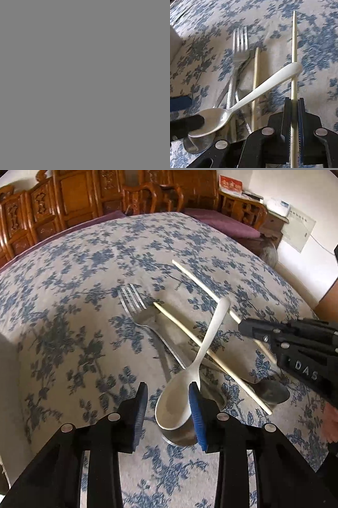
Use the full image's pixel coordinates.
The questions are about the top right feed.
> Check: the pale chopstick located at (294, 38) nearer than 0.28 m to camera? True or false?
True.
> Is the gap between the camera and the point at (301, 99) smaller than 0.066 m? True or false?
False.
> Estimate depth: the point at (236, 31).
0.253 m.
